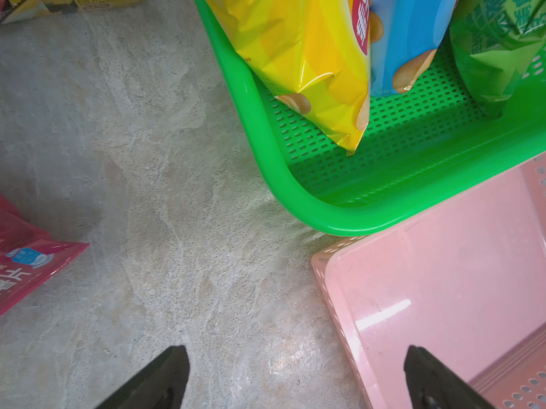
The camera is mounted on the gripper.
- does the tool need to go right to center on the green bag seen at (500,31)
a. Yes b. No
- a.
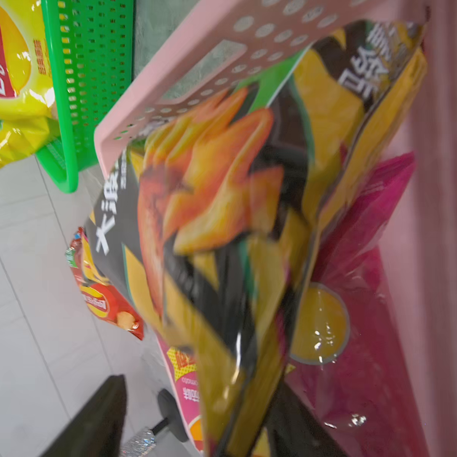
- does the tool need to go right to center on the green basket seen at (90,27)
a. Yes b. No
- b.
